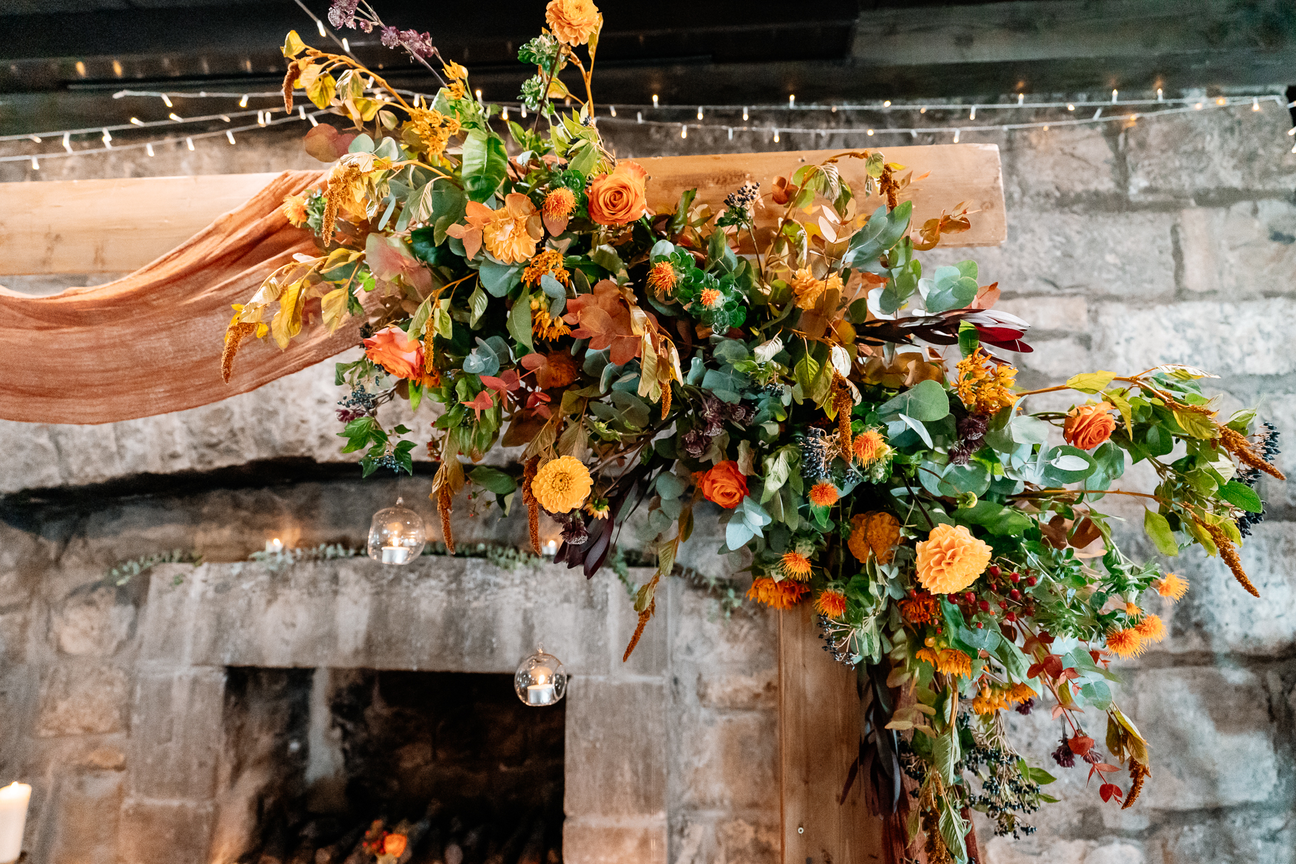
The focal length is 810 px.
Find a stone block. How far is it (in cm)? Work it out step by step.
Location: (615, 750)
Edges: (592, 859), (617, 682)
Apparent span = √((617 − 592)² + (859 − 682)²) = 179 px
Actual span ≈ 37.0 cm
Distance = focal length × actual span / apparent span = 810 × 37.0 / 179 = 167.4 cm
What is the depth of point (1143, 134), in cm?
173.4
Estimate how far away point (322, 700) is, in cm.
214.1
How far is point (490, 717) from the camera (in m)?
2.127
